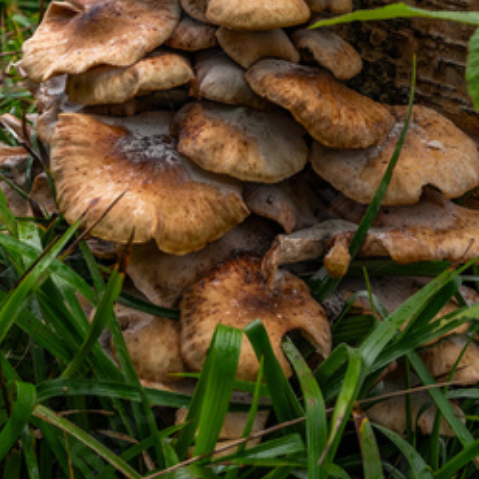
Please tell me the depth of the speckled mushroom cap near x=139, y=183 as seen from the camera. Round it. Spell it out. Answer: Forty-eight centimetres.
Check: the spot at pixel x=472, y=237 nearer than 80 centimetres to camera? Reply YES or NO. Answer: YES.
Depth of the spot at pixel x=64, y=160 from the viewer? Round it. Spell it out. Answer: Forty-nine centimetres.
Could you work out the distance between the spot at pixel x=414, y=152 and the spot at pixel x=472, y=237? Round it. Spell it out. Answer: Five centimetres.
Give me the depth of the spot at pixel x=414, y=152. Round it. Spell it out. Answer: Forty-nine centimetres.
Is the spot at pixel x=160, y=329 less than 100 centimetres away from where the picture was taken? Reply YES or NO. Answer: YES.
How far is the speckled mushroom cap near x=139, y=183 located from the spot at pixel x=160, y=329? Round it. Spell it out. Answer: Seven centimetres.
